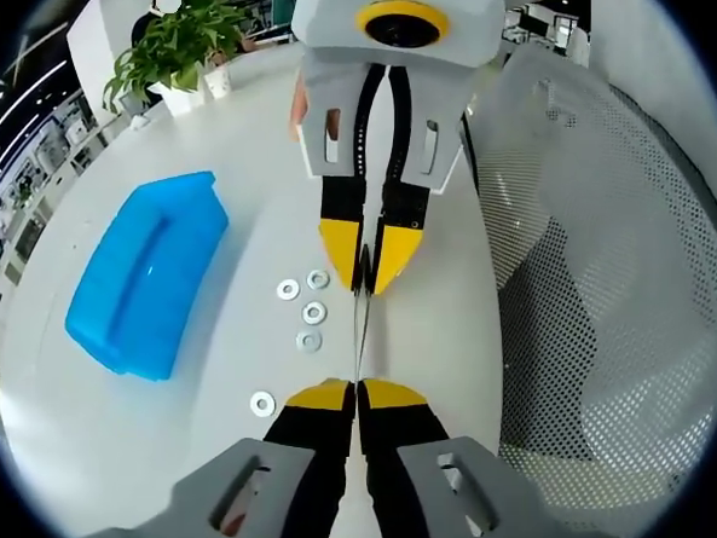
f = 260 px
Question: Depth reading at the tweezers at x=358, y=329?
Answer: Around 15.3 cm.

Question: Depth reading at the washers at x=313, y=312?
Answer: Around 16.1 cm.

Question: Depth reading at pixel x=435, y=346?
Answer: Around 14.4 cm.

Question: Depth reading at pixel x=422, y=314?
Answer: Around 15.6 cm.

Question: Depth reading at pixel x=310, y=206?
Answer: Around 21.3 cm.

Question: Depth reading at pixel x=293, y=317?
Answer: Around 15.9 cm.

